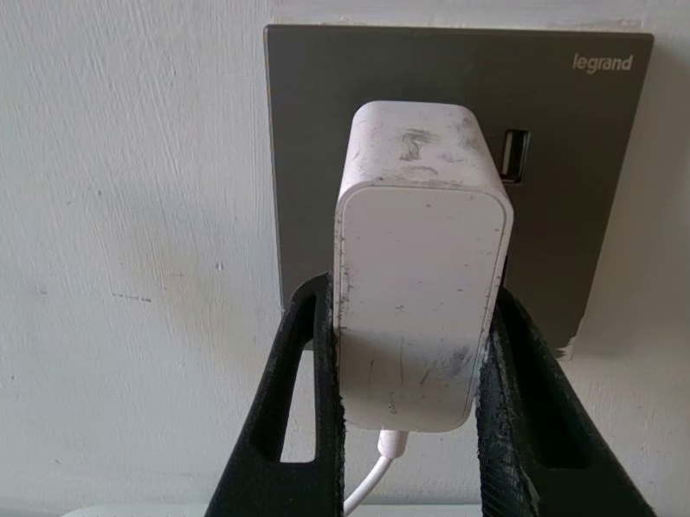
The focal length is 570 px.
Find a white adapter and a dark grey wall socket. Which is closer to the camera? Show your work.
White adapter: pixel (417, 287), depth ~ 10.9 cm
Dark grey wall socket: pixel (578, 173), depth ~ 14.7 cm
Depths: 10.9 < 14.7
Answer: white adapter
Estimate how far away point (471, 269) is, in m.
0.106
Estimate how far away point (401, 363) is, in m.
0.120
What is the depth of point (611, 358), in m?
0.180
